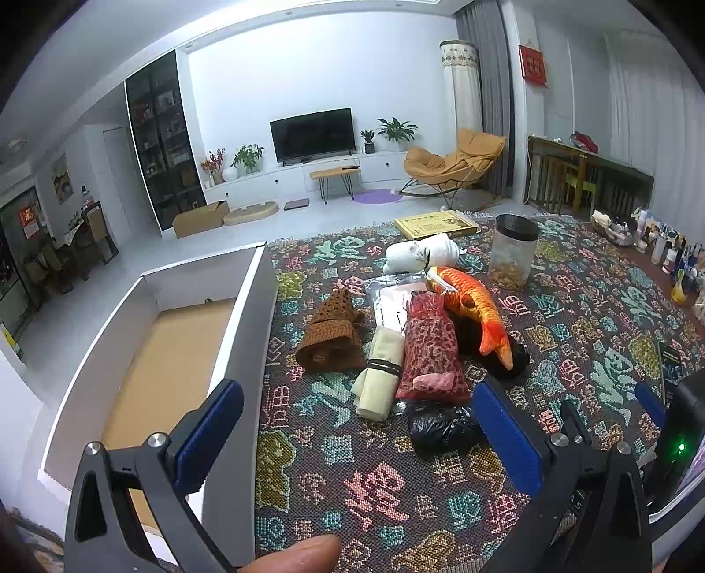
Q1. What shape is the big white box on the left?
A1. It is rectangular.

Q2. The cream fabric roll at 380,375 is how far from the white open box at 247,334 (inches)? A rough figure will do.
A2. 7 inches

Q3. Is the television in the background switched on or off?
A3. The television looks switched off, as its screen is dark.

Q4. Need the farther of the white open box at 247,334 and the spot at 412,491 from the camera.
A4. The white open box at 247,334

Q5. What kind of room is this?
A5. It looks like a living room in a home.

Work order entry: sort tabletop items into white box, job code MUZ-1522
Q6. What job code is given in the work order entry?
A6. MUZ-1522

